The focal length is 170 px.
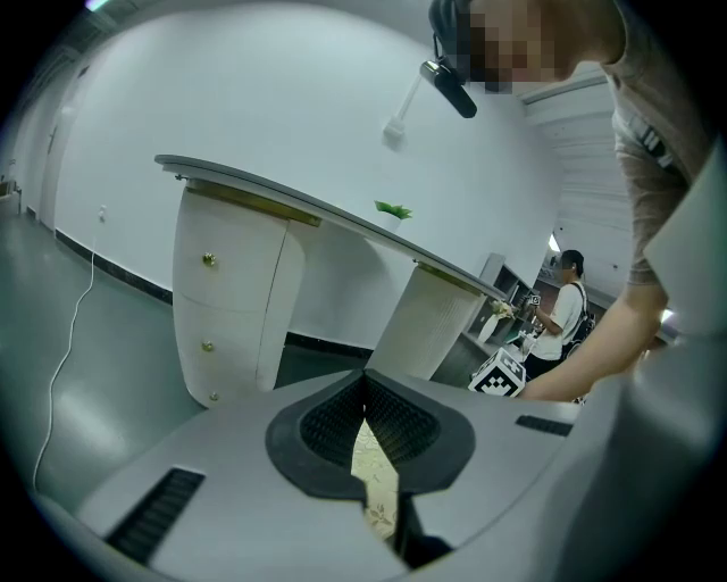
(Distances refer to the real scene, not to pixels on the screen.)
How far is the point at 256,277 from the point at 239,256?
6.1cm

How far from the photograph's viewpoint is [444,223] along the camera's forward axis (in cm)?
93.5

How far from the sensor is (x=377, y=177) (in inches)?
30.19

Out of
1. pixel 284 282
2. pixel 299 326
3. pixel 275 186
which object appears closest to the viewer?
pixel 275 186

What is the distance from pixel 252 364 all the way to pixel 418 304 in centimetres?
57.3

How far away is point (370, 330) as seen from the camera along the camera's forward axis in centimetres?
105.4

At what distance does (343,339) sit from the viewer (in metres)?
1.031

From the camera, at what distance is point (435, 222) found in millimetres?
921

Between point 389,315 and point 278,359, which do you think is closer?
point 278,359

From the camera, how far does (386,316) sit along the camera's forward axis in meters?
1.046

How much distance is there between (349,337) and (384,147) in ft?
3.527

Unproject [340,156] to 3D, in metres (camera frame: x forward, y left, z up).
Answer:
(0.691, 0.112, 0.623)

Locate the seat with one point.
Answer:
(374, 471)

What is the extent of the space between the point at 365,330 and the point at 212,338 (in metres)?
0.820

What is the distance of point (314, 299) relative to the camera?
2.940 ft

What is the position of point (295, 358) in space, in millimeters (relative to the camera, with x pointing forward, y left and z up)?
(891, 382, -397)

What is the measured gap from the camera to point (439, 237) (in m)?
0.958

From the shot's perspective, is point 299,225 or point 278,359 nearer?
point 299,225
